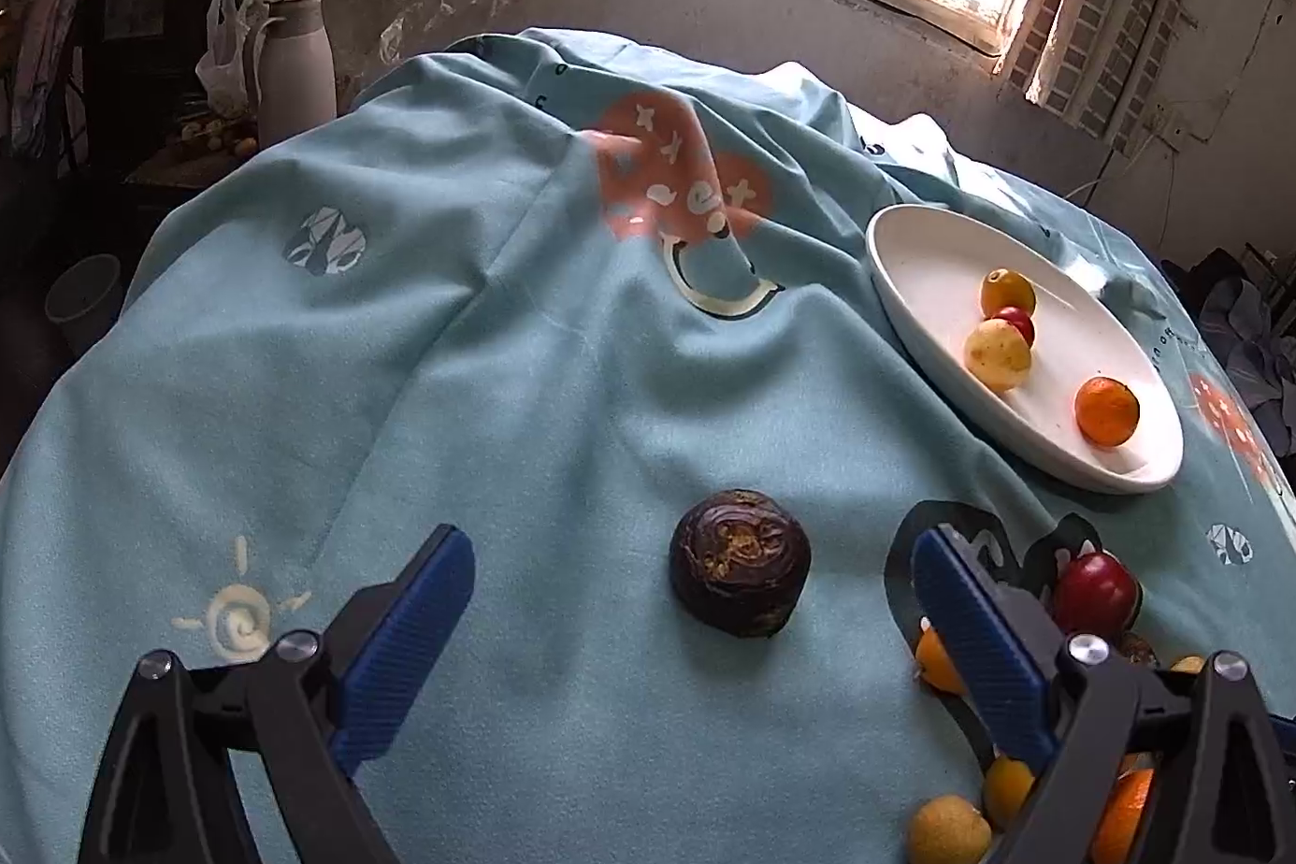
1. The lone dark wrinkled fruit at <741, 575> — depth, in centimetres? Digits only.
16.0
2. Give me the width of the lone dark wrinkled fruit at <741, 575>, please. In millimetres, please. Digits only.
43
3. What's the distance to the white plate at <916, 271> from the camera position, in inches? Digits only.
14.0
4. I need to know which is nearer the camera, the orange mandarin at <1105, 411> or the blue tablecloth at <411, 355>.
blue tablecloth
